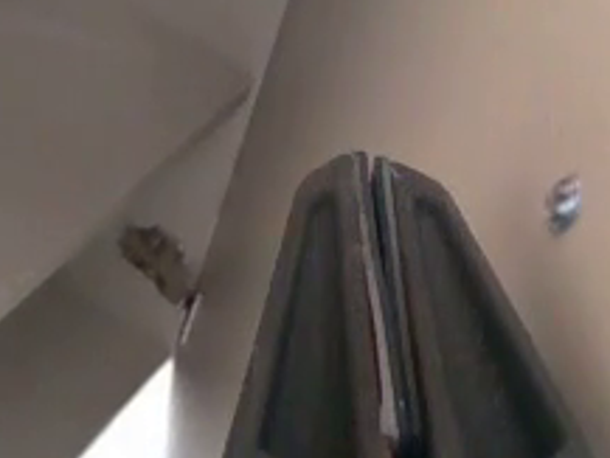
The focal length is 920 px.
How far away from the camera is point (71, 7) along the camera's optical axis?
524mm

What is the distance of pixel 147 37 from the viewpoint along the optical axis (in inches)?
20.91

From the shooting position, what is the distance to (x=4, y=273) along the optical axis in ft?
1.27

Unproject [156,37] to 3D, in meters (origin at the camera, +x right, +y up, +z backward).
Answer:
(-0.086, 0.111, -0.534)

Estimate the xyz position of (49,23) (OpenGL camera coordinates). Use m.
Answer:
(-0.141, 0.113, -0.508)

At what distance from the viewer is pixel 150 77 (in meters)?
0.51

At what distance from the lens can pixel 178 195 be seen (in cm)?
59.2

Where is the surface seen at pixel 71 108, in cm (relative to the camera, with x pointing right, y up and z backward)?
(-11.9, 6.2, -47.1)

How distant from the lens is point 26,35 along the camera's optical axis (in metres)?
0.50

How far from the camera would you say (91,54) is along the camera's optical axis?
503 mm

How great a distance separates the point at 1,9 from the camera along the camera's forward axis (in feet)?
1.64

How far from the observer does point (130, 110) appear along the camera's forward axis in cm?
48.6
